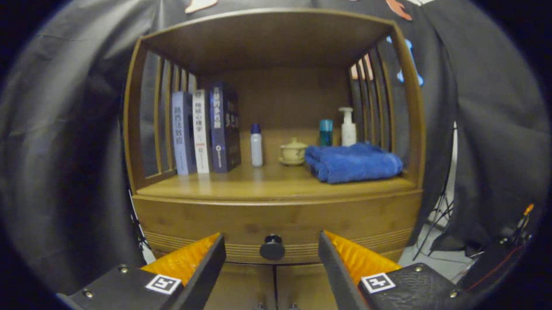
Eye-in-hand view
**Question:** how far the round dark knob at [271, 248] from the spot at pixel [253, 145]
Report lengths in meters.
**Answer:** 0.362 m

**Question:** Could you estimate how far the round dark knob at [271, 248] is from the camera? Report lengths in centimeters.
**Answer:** 22.7 cm

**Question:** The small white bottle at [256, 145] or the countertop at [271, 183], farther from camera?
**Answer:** the small white bottle

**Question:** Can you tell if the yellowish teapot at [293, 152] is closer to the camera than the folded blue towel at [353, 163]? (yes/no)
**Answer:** no

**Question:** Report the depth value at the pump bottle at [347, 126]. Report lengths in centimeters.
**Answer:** 53.2 cm

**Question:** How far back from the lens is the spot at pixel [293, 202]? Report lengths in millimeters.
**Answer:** 268 mm

